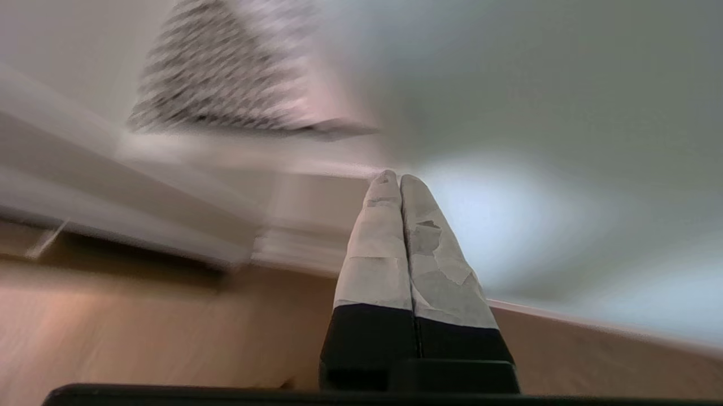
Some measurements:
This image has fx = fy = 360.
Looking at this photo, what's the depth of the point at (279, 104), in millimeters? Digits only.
408
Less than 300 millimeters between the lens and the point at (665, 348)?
no
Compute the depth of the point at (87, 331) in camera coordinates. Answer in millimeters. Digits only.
1145
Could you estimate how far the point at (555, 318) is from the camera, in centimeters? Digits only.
81.6
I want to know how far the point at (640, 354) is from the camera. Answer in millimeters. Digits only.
765
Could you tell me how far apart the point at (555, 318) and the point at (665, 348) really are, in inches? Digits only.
8.5
